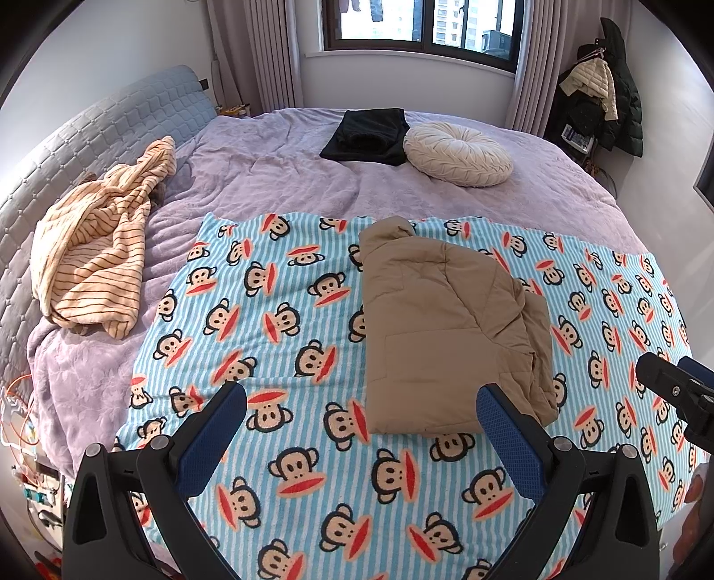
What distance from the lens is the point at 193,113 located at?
3.068ft

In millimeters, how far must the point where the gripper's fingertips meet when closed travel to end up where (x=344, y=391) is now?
305

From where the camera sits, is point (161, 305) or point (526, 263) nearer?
point (161, 305)

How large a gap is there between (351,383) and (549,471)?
38.2 centimetres

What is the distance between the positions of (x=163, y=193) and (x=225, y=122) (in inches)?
26.84

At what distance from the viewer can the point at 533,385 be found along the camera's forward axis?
1.022ft

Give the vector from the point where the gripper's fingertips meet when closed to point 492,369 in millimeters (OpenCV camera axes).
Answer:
(172, 47, 189)

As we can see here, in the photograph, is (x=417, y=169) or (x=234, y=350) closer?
(x=234, y=350)

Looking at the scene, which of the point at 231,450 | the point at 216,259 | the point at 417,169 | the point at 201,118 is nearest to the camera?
the point at 231,450

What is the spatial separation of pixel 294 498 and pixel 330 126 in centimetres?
132.6

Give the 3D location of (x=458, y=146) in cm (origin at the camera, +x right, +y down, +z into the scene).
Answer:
(29.7, -47.5, 68.6)

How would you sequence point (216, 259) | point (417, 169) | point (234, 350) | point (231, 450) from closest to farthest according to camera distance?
point (231, 450)
point (234, 350)
point (216, 259)
point (417, 169)

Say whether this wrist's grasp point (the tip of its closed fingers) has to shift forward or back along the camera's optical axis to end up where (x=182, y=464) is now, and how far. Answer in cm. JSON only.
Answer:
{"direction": "back", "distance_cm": 7.1}

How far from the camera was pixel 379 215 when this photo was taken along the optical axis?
66.4 cm

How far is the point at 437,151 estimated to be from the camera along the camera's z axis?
27.38 inches

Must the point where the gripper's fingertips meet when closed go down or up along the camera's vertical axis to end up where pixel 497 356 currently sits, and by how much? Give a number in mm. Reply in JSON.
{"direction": "down", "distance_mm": 32}

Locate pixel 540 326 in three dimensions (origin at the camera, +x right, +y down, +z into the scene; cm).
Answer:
(29.5, 3.5, 38.0)

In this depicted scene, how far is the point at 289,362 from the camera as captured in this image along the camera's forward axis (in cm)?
44.9

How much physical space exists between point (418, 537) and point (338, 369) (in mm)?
293

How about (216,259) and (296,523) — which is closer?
(296,523)

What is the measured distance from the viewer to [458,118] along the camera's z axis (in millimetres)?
1128

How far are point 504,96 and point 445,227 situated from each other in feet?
5.308

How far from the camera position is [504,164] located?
693 mm

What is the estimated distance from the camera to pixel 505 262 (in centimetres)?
55.4

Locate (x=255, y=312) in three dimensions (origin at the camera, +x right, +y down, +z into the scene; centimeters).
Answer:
(-19.9, 1.5, 50.1)

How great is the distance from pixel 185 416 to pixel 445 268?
49.7cm

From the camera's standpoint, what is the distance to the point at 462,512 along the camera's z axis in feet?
0.958
